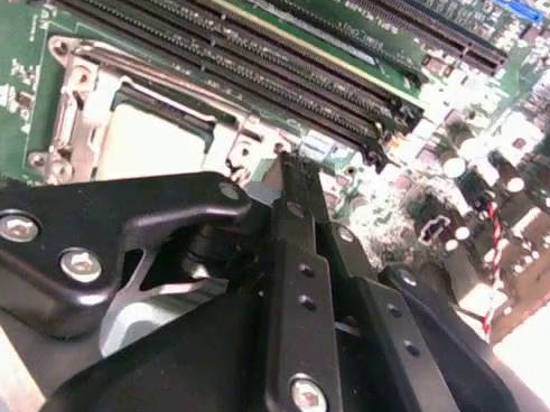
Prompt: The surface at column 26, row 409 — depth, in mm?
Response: Estimated at 63 mm.

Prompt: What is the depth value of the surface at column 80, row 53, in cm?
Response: 16.5 cm.

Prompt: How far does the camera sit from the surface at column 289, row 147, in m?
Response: About 0.185 m from the camera.

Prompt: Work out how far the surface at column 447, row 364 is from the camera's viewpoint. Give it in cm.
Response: 10.0 cm.

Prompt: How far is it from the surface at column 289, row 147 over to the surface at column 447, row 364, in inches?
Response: My estimate is 4.3 in.

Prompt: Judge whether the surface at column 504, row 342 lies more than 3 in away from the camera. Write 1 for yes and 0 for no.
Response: 1

